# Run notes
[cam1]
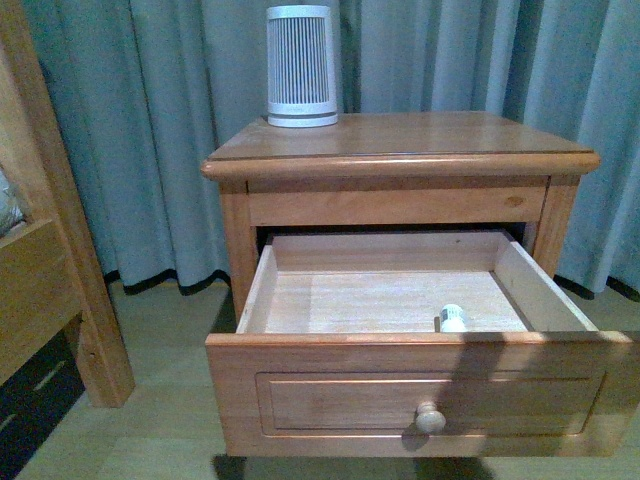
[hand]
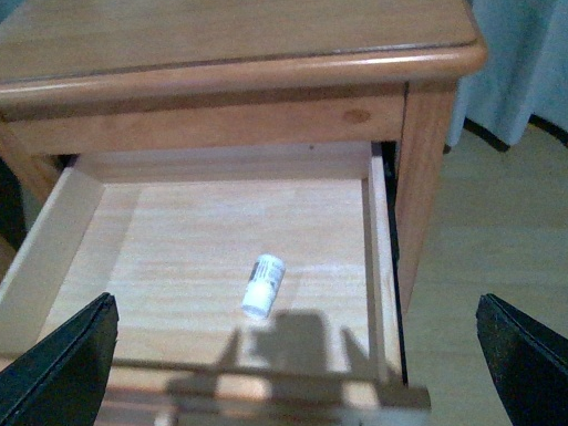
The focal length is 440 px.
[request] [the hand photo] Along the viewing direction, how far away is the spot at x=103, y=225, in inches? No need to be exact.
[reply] Close to 21 in.
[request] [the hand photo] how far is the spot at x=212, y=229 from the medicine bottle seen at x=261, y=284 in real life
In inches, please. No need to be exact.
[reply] Roughly 4 in in a straight line.
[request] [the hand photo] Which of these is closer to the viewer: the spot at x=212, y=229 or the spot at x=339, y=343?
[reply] The spot at x=339, y=343 sits closer.
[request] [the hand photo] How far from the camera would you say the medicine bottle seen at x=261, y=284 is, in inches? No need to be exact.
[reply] I'd say 17 in.
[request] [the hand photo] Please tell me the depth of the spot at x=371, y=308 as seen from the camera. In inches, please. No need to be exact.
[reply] Maybe 16 in.
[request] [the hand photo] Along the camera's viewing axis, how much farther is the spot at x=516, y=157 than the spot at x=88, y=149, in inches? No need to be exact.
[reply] The gap is 20 in.
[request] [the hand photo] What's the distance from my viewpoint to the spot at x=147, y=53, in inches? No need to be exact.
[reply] It's about 15 in away.
